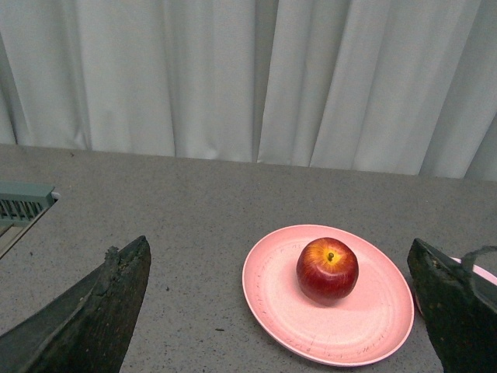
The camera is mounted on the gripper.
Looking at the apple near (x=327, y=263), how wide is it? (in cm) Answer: 7.6
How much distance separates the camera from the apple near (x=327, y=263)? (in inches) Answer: 15.1
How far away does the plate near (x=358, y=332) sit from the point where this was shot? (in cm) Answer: 38.2
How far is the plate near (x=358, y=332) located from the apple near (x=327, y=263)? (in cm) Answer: 9.3
